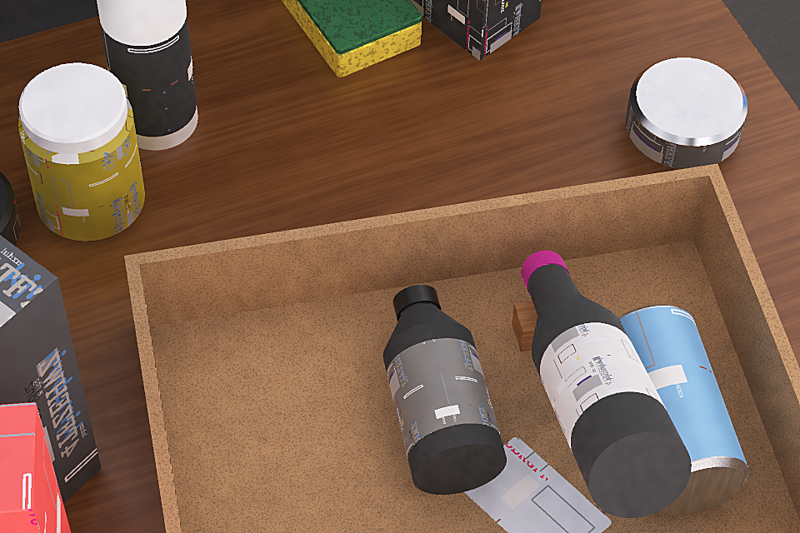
Input: What distance is the can at column 686, row 112 from the camera at?
(a) 131 cm (b) 261 cm
Output: a
Input: Are the camera and the jar at column 81, row 151 separated by more than 60 cm?
(a) No (b) Yes
Output: b
Input: Which of the spot at column 450, row 411 and the spot at column 499, row 83 is the camera farther from?
(a) the spot at column 450, row 411 (b) the spot at column 499, row 83
Output: b
